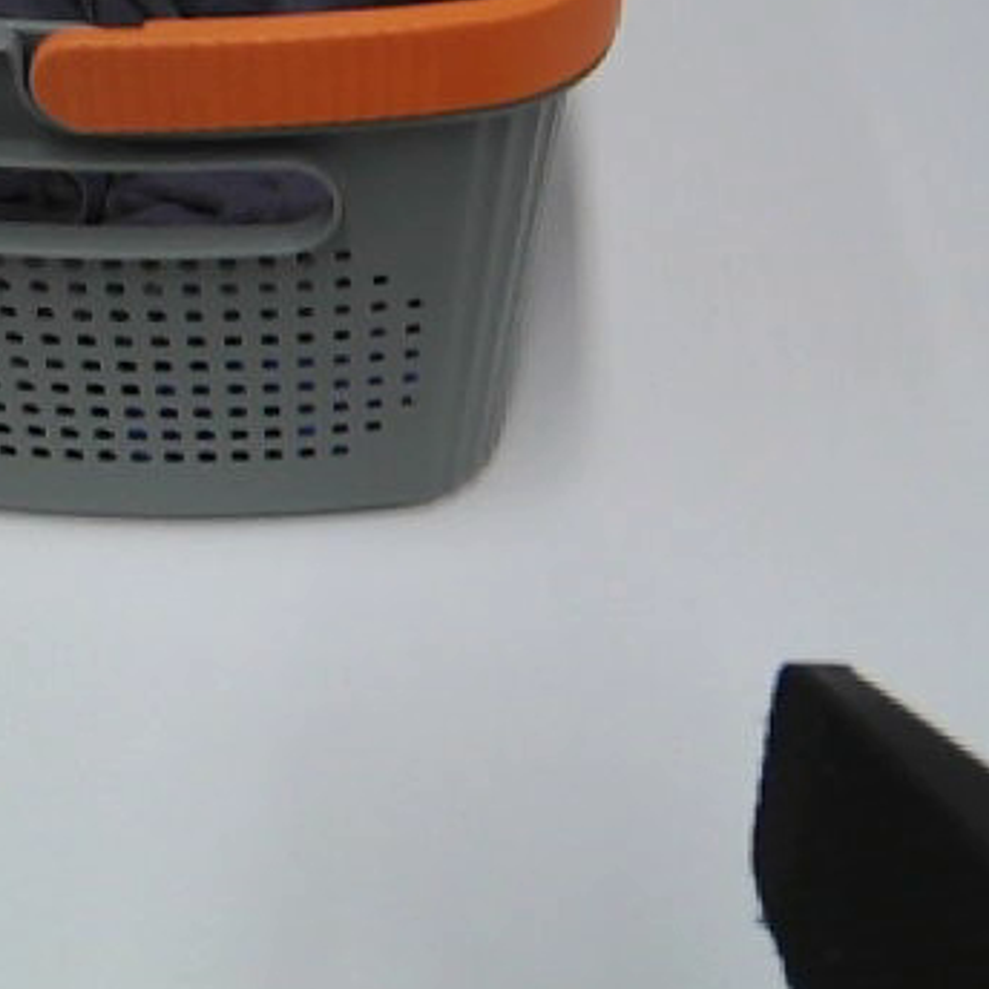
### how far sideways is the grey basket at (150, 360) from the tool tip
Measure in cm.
Left 5.1 centimeters.

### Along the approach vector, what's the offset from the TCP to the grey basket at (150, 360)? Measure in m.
0.278 meters.

